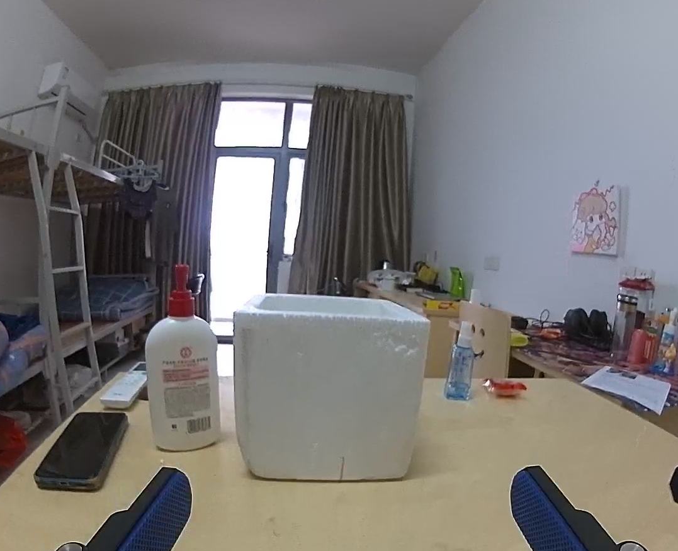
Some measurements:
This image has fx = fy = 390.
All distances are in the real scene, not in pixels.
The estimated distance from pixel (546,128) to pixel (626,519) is 2.0 m.
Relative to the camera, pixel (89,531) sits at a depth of 0.2 m.
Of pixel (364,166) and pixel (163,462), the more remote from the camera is pixel (364,166).
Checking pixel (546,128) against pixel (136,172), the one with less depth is pixel (546,128).
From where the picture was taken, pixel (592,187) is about 1.4 m away.
